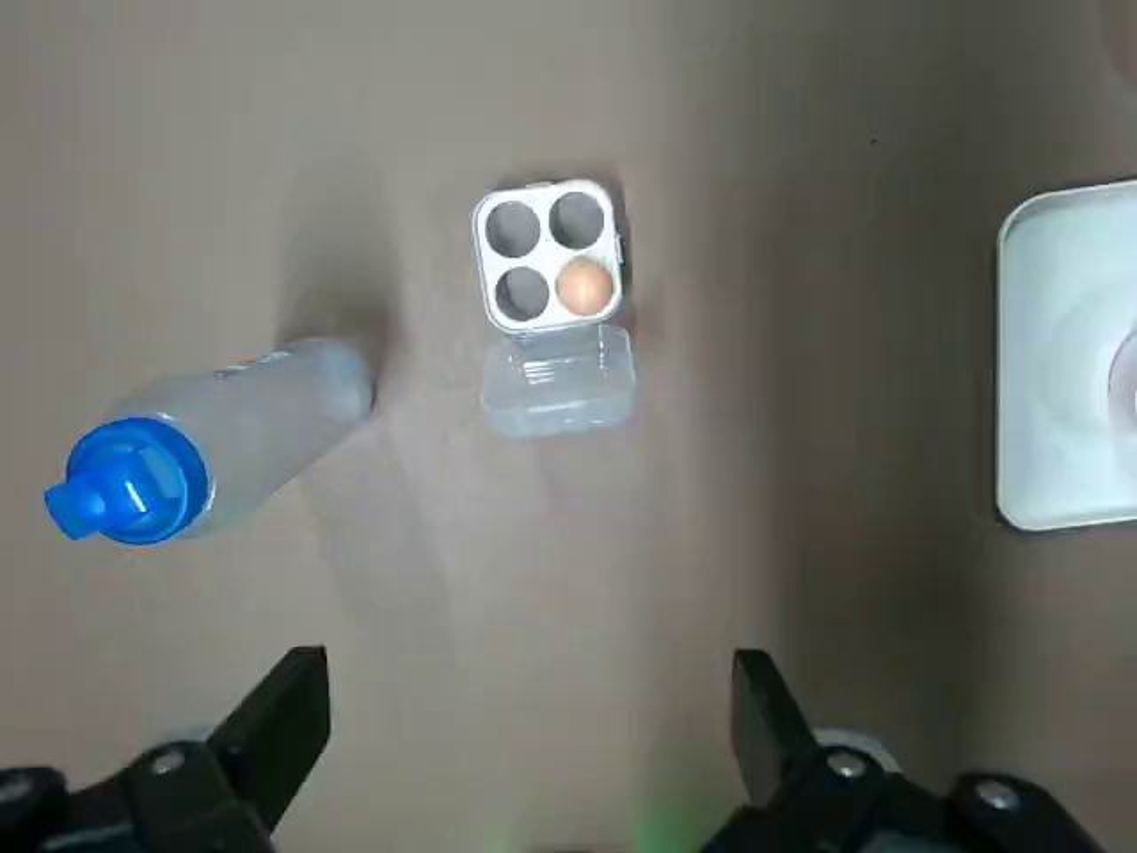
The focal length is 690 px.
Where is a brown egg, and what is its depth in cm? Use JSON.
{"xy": [587, 288], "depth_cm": 48.3}
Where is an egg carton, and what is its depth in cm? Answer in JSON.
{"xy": [530, 230], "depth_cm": 50.9}
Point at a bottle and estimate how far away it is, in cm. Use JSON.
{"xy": [187, 454], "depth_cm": 33.0}
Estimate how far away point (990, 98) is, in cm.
49.6
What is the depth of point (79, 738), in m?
0.649
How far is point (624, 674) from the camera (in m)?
0.618
